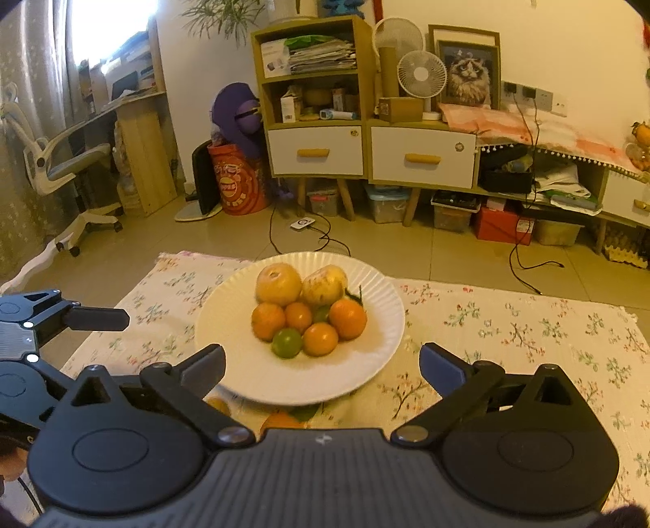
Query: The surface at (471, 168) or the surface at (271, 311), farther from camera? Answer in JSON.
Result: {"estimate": "surface at (471, 168)"}
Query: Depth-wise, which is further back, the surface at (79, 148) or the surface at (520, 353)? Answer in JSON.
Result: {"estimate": "surface at (79, 148)"}
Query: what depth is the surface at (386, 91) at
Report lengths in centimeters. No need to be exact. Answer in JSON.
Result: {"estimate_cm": 94}
